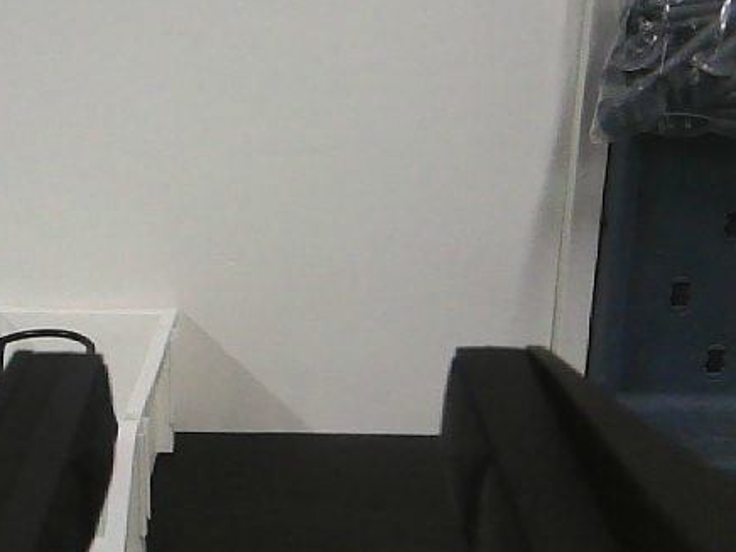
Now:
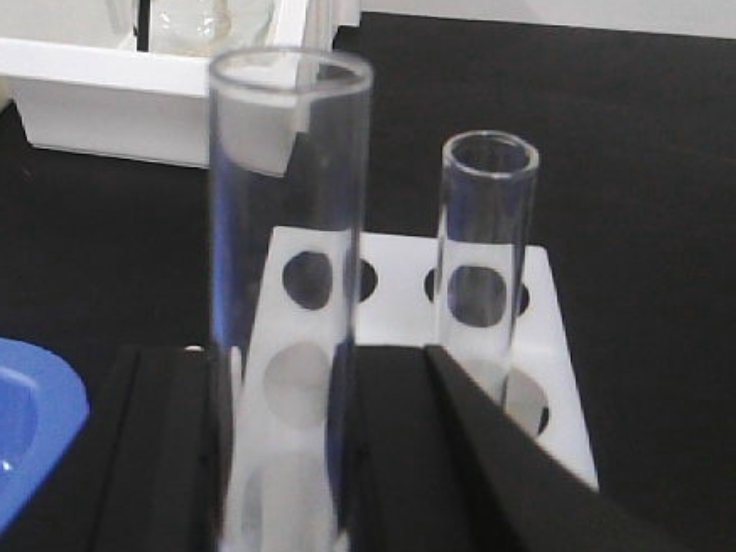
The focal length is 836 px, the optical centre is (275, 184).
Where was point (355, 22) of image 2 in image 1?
[170, 449]
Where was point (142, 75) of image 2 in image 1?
out of view
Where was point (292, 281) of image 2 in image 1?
out of view
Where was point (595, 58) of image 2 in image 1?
[351, 464]
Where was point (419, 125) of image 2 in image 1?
[222, 548]
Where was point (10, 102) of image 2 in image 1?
out of view
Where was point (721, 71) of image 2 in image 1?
[438, 468]
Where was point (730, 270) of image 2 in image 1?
out of view
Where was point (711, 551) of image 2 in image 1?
out of view
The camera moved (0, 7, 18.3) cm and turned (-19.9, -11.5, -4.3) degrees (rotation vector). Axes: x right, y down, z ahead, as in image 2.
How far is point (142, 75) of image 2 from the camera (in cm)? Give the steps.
In image 1: out of view, so can't triangulate
Estimated depth ≈ 35.9 cm
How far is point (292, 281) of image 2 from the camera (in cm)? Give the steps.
In image 1: out of view, so can't triangulate
Estimated depth ≈ 9.4 cm
